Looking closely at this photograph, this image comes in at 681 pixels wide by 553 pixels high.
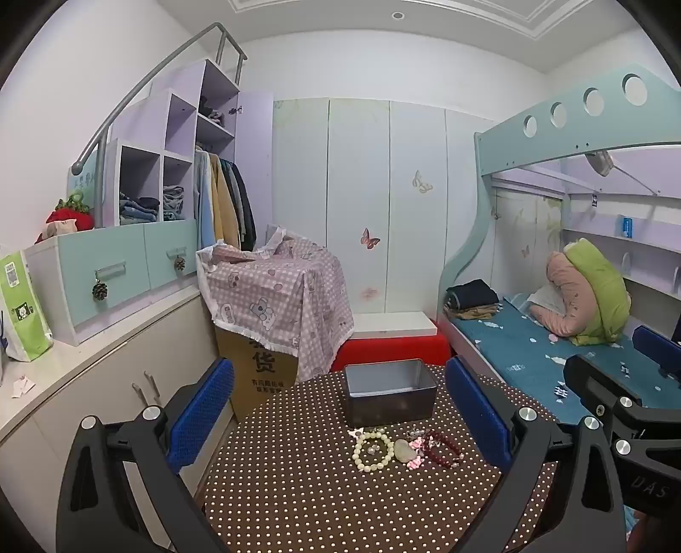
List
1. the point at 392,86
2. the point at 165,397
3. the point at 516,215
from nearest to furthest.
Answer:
the point at 165,397 → the point at 392,86 → the point at 516,215

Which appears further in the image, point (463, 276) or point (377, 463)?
point (463, 276)

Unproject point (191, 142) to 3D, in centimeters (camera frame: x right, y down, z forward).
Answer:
(-72.2, -68.7, 97.4)

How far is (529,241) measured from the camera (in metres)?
1.654

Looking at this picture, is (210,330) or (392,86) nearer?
(210,330)

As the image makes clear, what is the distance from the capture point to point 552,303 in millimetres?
1255

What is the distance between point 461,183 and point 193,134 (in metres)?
1.660

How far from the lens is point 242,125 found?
141.0cm

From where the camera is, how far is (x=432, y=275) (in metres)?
1.750

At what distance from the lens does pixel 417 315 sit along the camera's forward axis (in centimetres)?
173.2

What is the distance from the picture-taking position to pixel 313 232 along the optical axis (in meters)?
1.678

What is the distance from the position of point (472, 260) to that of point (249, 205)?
60.46 inches

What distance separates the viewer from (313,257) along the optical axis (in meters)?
1.370

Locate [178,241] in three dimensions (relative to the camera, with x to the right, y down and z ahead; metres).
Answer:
(-0.685, -0.184, 0.943)

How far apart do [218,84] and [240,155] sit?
53.3cm

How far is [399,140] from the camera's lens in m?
1.531

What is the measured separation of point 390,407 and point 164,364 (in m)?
0.744

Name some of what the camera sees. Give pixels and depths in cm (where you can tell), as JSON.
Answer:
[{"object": "red stool", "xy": [392, 349], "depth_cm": 147.5}, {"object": "dark red bead bracelet", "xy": [443, 449]}, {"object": "open grey metal box", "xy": [390, 393], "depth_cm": 37.0}, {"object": "bunk bed", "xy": [553, 353], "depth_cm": 98.9}, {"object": "cream bead bracelet", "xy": [373, 450]}, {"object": "pale stone pendant", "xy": [404, 450], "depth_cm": 31.8}]
